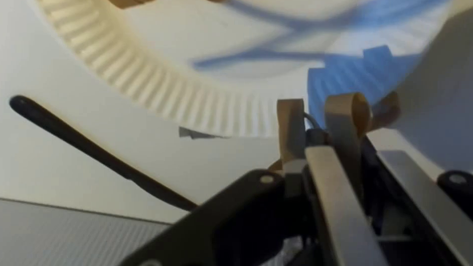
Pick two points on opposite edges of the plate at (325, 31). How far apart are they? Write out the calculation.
Real span ≈ 21.3 cm
Edge pixels: (50, 28), (439, 28)
Span in the image = 439 − 50 = 389 px
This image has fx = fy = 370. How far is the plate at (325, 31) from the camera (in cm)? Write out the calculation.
Depth = focal length × real span / span in the image = 370 × 21.3 / 389 = 20.3 cm
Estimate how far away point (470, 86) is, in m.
0.226
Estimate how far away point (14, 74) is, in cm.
26.9
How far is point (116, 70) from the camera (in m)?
0.231
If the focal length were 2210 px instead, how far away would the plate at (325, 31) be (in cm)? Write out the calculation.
Depth = focal length × real span / span in the image = 2210 × 21.3 / 389 = 121.0 cm
